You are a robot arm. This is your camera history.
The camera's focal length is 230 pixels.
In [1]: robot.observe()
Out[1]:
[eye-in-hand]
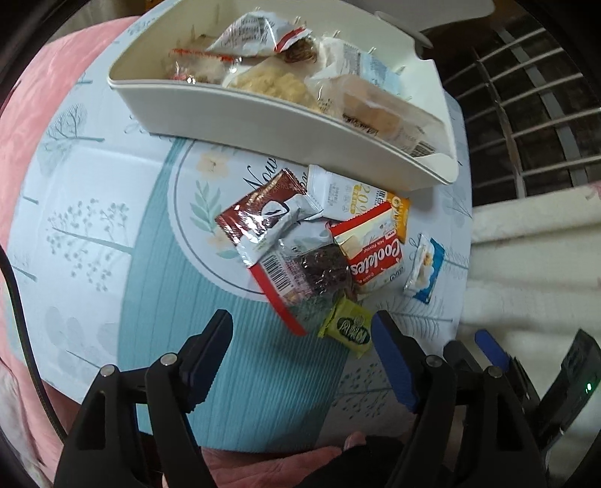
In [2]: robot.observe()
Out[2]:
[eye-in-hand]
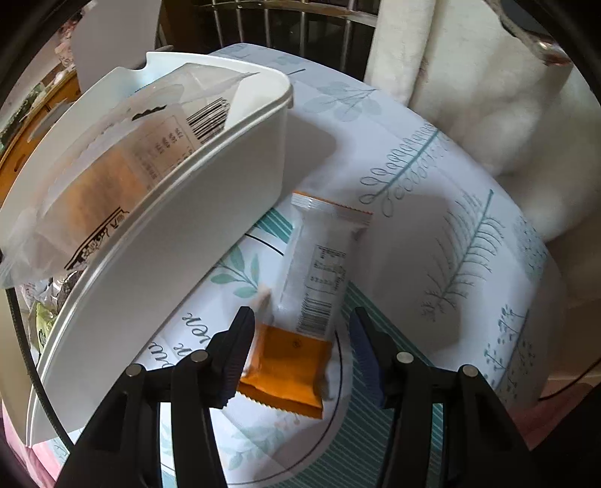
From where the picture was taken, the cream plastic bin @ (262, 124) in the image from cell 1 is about 0.153 m away.
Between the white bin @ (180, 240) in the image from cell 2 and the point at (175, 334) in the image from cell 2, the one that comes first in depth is the white bin @ (180, 240) in the image from cell 2.
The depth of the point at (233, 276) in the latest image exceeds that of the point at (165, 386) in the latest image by 0.081 m.
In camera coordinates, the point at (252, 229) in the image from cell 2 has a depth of 0.155 m.
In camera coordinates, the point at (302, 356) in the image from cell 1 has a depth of 0.218 m.
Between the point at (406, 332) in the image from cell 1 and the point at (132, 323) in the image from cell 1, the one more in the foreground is the point at (132, 323) in the image from cell 1.
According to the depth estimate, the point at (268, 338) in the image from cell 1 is 0.208 m from the camera.
